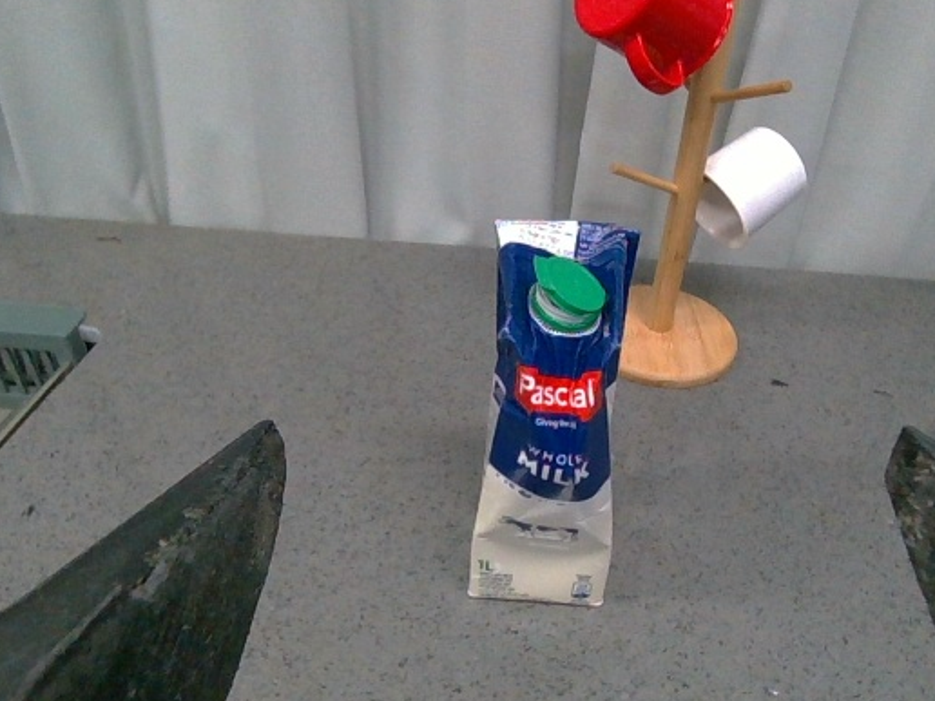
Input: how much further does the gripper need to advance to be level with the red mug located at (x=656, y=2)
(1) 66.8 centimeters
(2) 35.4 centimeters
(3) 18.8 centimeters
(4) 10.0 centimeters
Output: 2
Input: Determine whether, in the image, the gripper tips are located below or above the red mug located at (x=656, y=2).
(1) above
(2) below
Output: 2
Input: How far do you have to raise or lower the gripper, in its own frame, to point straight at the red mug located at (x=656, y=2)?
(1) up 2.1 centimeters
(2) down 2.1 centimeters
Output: 1
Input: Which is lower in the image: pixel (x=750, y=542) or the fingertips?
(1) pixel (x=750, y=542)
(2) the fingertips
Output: 1
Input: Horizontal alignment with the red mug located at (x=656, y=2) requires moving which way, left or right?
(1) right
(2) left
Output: 1
